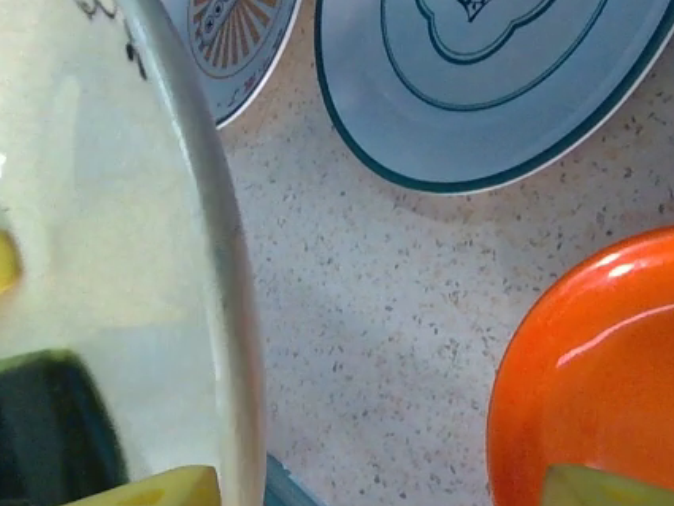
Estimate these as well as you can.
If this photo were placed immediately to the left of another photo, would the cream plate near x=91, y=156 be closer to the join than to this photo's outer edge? No.
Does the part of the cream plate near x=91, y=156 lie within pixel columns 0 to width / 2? Yes.
